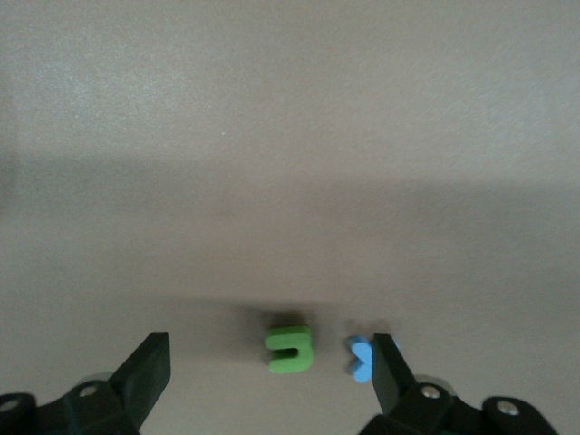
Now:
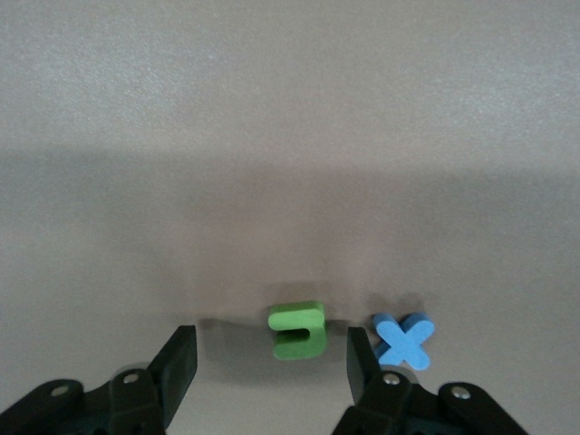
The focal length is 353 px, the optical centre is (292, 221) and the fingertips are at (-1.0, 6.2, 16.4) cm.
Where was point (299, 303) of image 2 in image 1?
[290, 326]
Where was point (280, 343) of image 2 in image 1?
[274, 360]
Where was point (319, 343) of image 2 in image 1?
[306, 359]
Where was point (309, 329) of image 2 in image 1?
[298, 348]
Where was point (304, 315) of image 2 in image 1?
[295, 338]
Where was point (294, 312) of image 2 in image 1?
[287, 335]
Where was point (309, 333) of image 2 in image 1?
[298, 352]
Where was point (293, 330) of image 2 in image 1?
[285, 349]
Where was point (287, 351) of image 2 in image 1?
[280, 366]
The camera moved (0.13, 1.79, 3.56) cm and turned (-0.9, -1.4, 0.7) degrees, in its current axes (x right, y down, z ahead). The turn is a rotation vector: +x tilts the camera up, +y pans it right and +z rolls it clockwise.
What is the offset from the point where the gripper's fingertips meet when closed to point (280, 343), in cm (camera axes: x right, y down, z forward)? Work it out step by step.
Same point in image 1: (274, 360)
Lens distortion: small
With the camera's turn undone = (274, 360) rotated by (0.9, 1.4, -0.7) degrees = (284, 354)
Shift in y = 354 - 343 = 11 px
Pixels from centre = 354 - 221 = 133 px
Depth = (focal length · move down - pixels from centre · move ahead) / shift = (353 · 1.79 - 133 · 3.56) / 11 = (631.87 - 473.48) / 11 = 158.39 / 11 = 14.4 cm
Right of the camera = (x - centre x) · depth / focal length = (280 - 292) · 14.4 / 353 = -0.5 cm
Down from the camera = (y - centre y) · depth / focal length = (343 - 221) · 14.4 / 353 = 5.0 cm
From the fingertips = (right, down, depth) - fingertips = (-0.5, 5.0, 14.4) - (-1.0, 6.2, 16.4) = (0.5, -1.2, -2.0) cm
Between the fingers? maybe
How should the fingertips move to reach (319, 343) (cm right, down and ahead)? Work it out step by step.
Same point in image 1: (306, 359)
Lens distortion: small, but the point shifts too little to triangulate reliably
Estimated depth ≈ 14.9 cm
Right of the camera = (x - centre x) · depth / focal length = (319 - 292) · 14.9 / 353 = 1.1 cm
Down from the camera = (y - centre y) · depth / focal length = (343 - 221) · 14.9 / 353 = 5.1 cm
From the fingertips = (right, down, depth) - fingertips = (1.1, 5.1, 14.9) - (-1.0, 6.2, 16.4) = (2.1, -1.1, -1.5) cm
Between the fingers? maybe
